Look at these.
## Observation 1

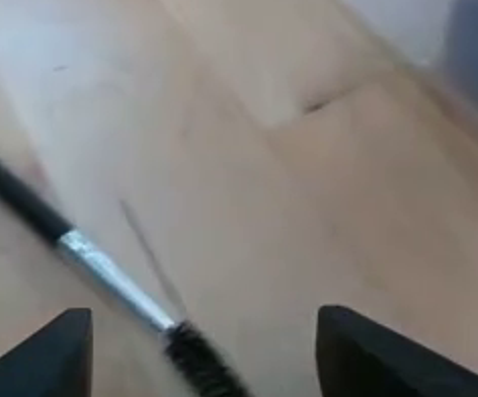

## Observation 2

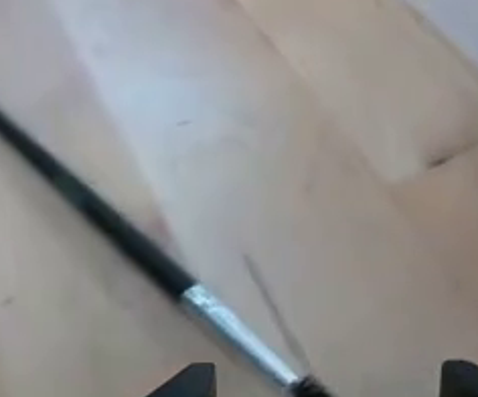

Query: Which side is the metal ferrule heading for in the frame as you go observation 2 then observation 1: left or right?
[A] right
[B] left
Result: [B] left
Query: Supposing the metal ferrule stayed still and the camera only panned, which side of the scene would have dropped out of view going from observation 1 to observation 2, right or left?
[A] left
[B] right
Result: [B] right
